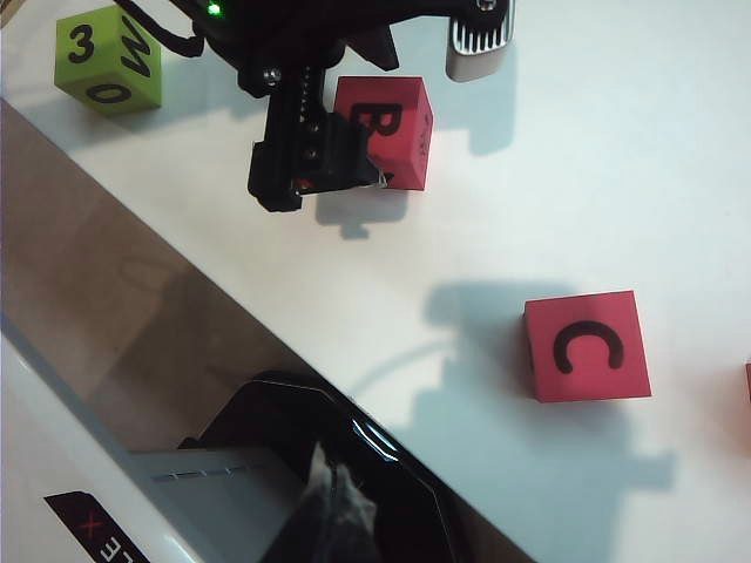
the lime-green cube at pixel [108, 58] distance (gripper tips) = 36.8 centimeters
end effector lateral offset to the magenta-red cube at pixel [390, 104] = Right: 0.8 centimeters
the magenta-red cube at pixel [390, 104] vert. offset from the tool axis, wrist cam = Up: 0.7 centimeters
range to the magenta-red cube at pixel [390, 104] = 30.7 centimeters
